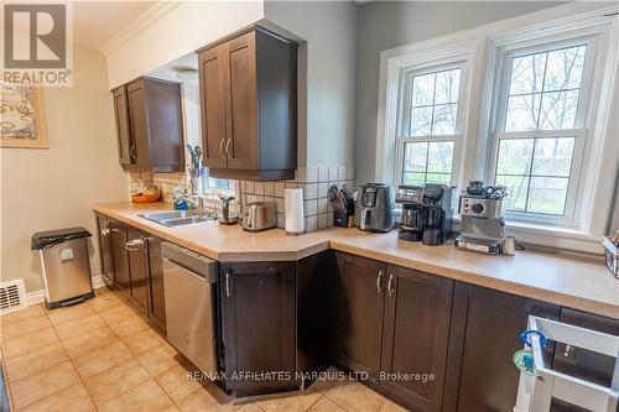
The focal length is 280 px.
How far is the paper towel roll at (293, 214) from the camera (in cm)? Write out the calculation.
Endpoints: (293, 188), (294, 234)
True span ≈ 30.9 cm
Span in the image = sqrt((294 - 293)^2 + (234 - 188)^2) = 46 px
Depth = focal length * true span / span in the image = 280 * 30.9 / 46 = 188.1 cm
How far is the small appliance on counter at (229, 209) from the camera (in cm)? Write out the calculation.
Endpoints: (228, 194), (228, 224)
True span ≈ 23.3 cm
Span in the image = 224 - 194 = 30 px
Depth = focal length * true span / span in the image = 280 * 23.3 / 30 = 217.5 cm
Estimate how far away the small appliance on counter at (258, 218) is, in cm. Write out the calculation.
Endpoints: (240, 216), (277, 216)
True span ≈ 25.9 cm
Span in the image = 277 - 240 = 37 px
Depth = focal length * true span / span in the image = 280 * 25.9 / 37 = 196.0 cm
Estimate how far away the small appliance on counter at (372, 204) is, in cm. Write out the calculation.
Endpoints: (374, 182), (374, 232)
True span ≈ 34.1 cm
Span in the image = 232 - 182 = 50 px
Depth = focal length * true span / span in the image = 280 * 34.1 / 50 = 191.0 cm
